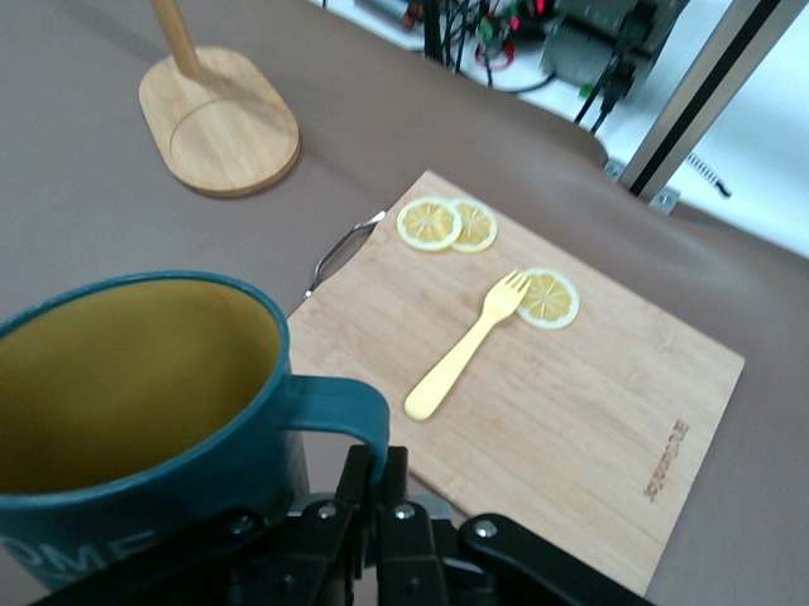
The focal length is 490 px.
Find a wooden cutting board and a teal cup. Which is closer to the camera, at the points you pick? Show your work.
Wooden cutting board: at (574, 429), depth ~ 37.6 cm
Teal cup: at (156, 409), depth ~ 16.2 cm
Depths: 16.2 < 37.6
Answer: teal cup
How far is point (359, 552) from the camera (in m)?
0.13
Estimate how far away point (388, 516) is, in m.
0.12
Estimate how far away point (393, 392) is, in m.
0.38
